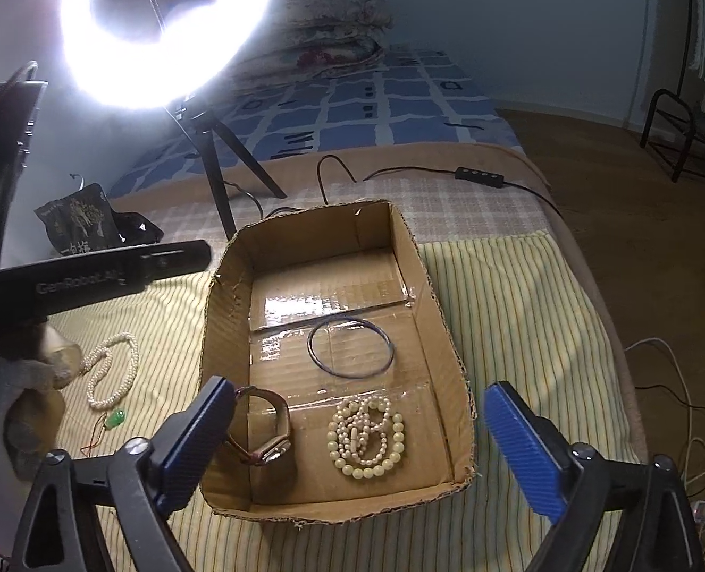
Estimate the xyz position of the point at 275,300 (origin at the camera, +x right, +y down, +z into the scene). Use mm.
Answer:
(-77, 14, 320)

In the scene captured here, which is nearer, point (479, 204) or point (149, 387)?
point (149, 387)

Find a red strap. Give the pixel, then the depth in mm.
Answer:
(269, 427), 239 mm

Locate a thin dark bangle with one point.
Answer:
(352, 348)

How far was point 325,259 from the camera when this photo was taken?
347mm

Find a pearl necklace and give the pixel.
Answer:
[114,369]

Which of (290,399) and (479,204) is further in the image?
(479,204)

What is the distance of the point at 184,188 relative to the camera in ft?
1.75

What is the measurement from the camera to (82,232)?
1.227 ft

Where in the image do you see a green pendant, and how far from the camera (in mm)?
(116,417), 258 mm

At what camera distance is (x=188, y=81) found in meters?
0.28

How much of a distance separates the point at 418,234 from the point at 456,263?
0.06 metres

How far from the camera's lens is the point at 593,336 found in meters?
0.24

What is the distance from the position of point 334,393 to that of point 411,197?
0.27 meters

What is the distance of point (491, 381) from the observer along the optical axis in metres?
0.24

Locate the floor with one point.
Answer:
[646,248]

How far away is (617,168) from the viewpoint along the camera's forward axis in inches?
39.14

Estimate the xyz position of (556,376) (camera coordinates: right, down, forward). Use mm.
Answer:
(170, 76, 228)

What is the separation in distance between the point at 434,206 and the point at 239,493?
1.208ft

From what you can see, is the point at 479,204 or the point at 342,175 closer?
the point at 479,204

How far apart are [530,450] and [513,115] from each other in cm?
171.1

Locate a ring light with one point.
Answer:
(161,14)

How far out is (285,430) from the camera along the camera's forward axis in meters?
0.23
